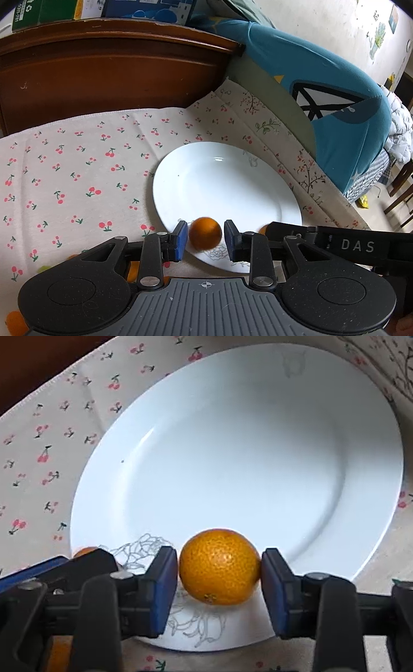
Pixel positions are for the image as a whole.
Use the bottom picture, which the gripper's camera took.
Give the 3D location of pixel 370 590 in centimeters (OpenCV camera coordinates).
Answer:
(7.2, 4.0, 17.4)

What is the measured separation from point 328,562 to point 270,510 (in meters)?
0.048

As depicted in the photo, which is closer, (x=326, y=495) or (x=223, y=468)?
(x=326, y=495)

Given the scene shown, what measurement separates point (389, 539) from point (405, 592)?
104 millimetres

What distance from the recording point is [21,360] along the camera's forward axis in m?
0.387

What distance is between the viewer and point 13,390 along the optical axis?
410mm

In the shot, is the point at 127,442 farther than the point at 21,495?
No

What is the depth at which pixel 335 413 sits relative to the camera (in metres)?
0.225

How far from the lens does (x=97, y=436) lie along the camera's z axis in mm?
319

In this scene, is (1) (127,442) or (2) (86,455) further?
(2) (86,455)

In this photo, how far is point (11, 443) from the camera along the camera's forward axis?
36.5 cm

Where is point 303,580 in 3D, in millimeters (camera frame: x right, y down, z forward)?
(25, 21, 108)

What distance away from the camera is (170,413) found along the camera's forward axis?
285 mm

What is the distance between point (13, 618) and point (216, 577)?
7.9 centimetres

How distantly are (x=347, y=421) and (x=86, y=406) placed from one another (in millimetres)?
225

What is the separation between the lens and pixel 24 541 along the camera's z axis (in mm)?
293

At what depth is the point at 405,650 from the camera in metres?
0.072
